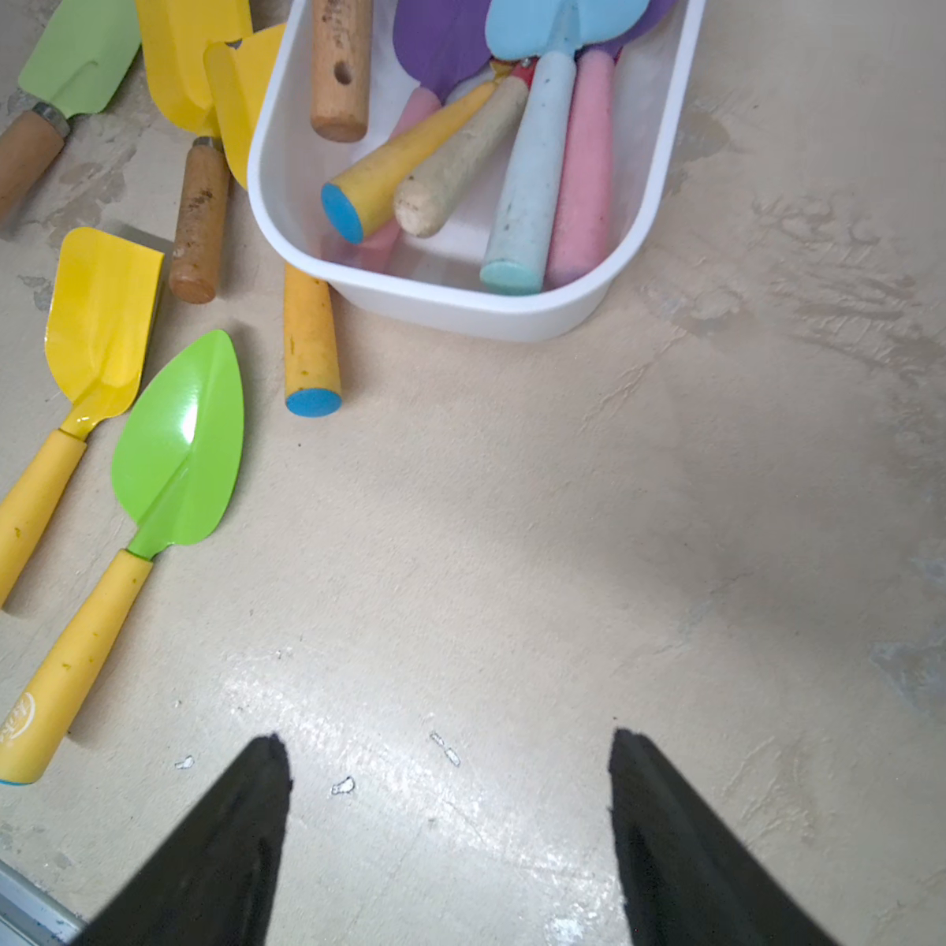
### If the arm picks up objects in order from the right of the image to the left, which does it grab first, the brown wooden handle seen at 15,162 or the green shovel seen at 183,435?
The green shovel.

### Seen from the camera, would moving leftward make the gripper's sideways miss of the yellow shovel seen at 109,270 worse?
No.

### Compared with the green shovel seen at 183,435, does the brown wooden handle have more room between it and the photo's top edge?
No.

### Which is nearer the left edge of the frame, the brown wooden handle or the green shovel seen at 183,435?
The brown wooden handle.

### To bring the yellow shovel seen at 109,270 to the middle of the view, should the viewport pan left or right?
Left.

